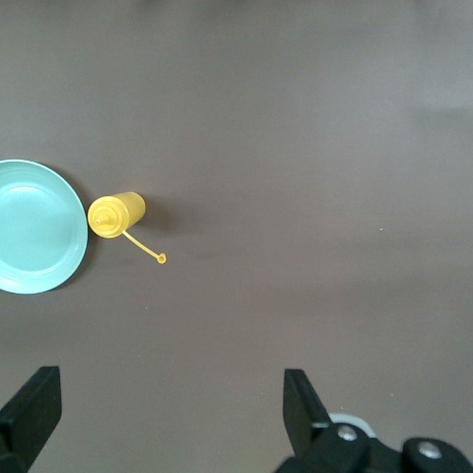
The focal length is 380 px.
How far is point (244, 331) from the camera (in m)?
0.607
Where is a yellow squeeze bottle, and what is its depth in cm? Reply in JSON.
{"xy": [113, 214], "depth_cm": 42.3}
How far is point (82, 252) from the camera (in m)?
0.563
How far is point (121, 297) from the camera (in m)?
0.598
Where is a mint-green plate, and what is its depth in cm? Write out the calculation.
Location: (19, 217)
Endpoints: (20, 160), (20, 293)
Apparent size = 293 - 160 = 133 px
True size ≈ 19.8 cm
Distance = focal length × true size / apparent size = 380 × 19.8 / 133 = 56.6 cm
